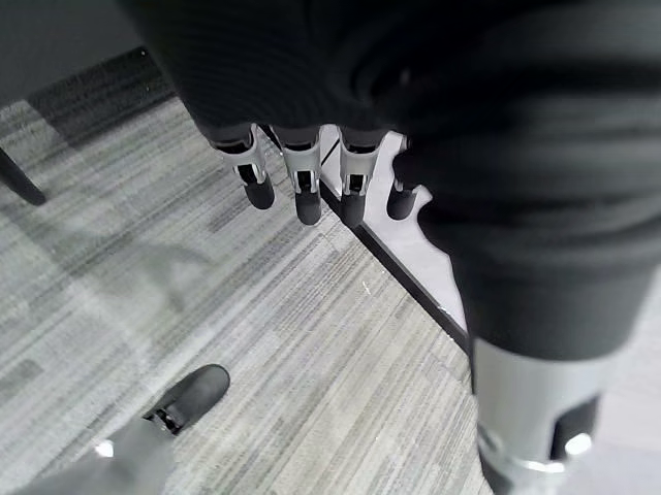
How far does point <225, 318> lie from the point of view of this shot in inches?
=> 22.5
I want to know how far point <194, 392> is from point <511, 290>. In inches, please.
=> 21.9
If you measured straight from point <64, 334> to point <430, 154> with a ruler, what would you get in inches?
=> 23.2
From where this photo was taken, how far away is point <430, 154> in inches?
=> 2.5
